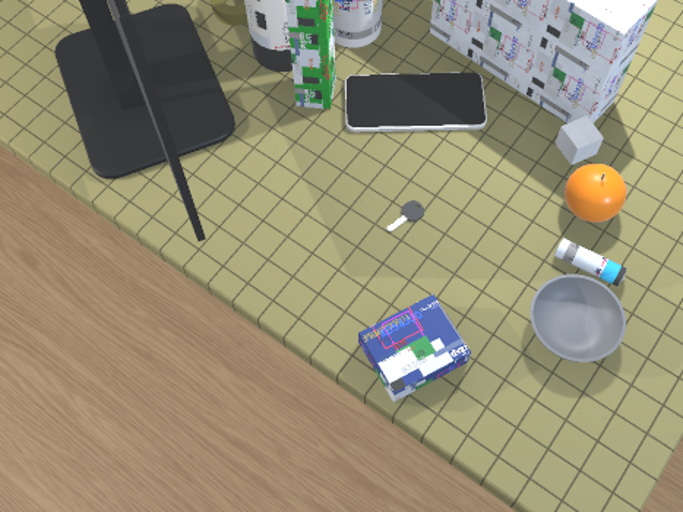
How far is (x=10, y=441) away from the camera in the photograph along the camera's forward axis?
167.1 cm

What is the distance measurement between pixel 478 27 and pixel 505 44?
37 millimetres

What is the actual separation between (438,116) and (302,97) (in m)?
0.157

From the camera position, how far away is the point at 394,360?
2.735 ft

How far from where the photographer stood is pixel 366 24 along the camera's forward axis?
1.007 metres

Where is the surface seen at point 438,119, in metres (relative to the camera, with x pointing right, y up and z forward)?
(0.110, 0.155, 0.982)

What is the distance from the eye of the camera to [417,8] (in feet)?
3.497

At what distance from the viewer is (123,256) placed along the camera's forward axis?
1.841m

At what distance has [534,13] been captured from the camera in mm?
894

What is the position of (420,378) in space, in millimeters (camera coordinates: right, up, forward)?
(74, -115, 826)

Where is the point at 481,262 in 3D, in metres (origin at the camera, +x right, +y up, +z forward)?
(0.147, -0.007, 0.911)

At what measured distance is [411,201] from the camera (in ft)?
3.088

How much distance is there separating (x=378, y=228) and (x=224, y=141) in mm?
207

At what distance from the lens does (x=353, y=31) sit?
39.90 inches

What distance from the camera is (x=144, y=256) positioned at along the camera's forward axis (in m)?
1.841
